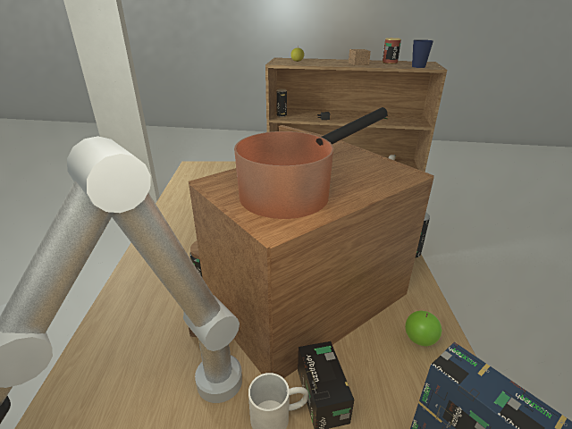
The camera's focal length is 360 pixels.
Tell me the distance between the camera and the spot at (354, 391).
0.685 metres.
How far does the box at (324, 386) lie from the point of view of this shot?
0.615 metres.
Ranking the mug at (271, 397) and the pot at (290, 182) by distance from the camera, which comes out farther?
The mug.
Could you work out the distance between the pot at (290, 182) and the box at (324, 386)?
0.350 metres.
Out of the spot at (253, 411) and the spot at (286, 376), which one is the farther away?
The spot at (286, 376).
